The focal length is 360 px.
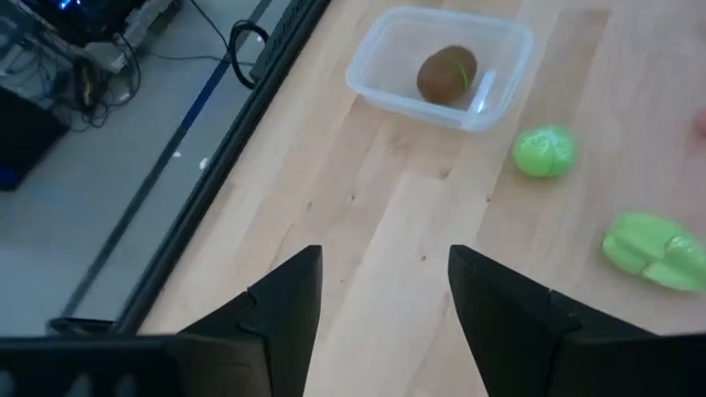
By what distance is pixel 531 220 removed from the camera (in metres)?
0.332

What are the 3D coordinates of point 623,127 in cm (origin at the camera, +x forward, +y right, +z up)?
(34.0, 25.8, 7.2)

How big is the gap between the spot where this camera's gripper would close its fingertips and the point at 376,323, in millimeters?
245

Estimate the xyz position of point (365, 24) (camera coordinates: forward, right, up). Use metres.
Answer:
(0.475, 0.013, 0.237)

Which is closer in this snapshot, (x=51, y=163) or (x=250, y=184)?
(x=250, y=184)

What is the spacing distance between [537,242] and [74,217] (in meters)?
2.016

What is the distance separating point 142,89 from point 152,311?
184.6 centimetres

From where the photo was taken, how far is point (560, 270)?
1.016 feet

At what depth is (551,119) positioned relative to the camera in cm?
36.2

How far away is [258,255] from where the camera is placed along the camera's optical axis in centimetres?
39.4

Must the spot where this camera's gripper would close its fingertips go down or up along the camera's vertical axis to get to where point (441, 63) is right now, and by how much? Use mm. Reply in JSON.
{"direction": "up", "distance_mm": 160}

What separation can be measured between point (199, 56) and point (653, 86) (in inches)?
77.18

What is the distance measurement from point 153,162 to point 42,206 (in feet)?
2.182

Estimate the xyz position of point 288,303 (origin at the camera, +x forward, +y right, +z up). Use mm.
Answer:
(70, -13, -20)

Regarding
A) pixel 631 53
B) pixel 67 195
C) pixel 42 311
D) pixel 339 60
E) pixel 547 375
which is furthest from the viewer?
pixel 67 195

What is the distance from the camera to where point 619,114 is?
1.135 ft

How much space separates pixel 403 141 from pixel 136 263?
4.878ft

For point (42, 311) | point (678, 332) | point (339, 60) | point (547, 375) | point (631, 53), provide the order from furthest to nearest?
1. point (42, 311)
2. point (339, 60)
3. point (631, 53)
4. point (678, 332)
5. point (547, 375)

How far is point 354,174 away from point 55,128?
7.379 feet

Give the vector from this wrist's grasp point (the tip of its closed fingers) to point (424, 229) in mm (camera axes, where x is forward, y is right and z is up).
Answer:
(246, 58, -9)

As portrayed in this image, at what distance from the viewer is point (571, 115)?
0.358m

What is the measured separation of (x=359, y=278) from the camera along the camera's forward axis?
35.5 centimetres

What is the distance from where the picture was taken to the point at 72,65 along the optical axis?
193.3cm

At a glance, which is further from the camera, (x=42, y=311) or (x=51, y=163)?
(x=51, y=163)

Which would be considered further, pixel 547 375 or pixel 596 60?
pixel 596 60

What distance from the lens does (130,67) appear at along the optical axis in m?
1.908

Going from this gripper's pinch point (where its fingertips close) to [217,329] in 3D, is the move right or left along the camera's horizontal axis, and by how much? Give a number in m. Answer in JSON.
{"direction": "left", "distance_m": 0.033}
